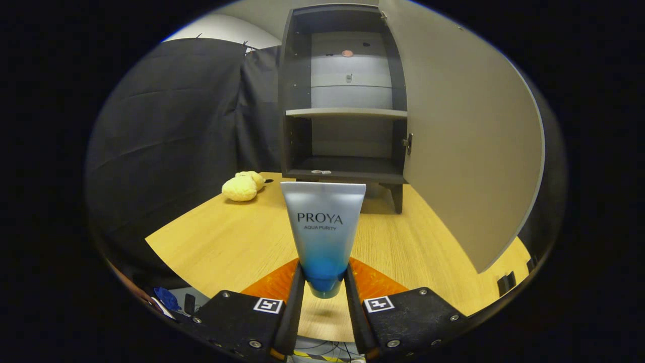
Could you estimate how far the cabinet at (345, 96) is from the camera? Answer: 576 mm, roughly.
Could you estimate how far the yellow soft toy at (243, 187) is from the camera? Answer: 554 mm, roughly.
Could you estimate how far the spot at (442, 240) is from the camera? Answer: 330 mm, roughly.
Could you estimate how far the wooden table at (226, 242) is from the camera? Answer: 348 mm, roughly.
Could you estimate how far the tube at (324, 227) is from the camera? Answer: 99 mm, roughly.
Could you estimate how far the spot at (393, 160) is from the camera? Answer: 584 mm, roughly.
